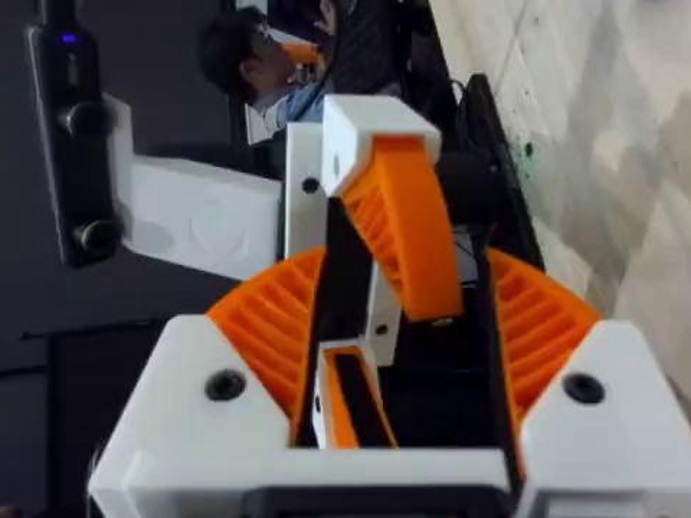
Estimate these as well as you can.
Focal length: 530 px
Depth reading at point (176, 196)? Round it. Tell me briefly. -> About 28 cm.
Which is the more distant of the orange wedge at (411, 216) and point (75, 110)? Tell me briefly. -> Point (75, 110), I'd say.
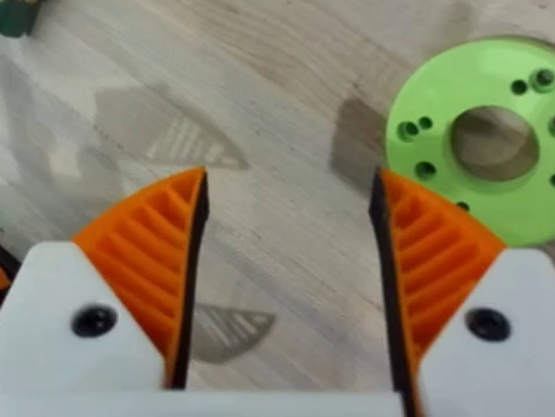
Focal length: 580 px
Depth reading at the lime-green disc at (500, 139)? Round it. Tell me briefly. -> About 25 cm.
Which is the more distant of point (59, 167) and point (492, 23)? Tell me briefly. -> Point (59, 167), I'd say.
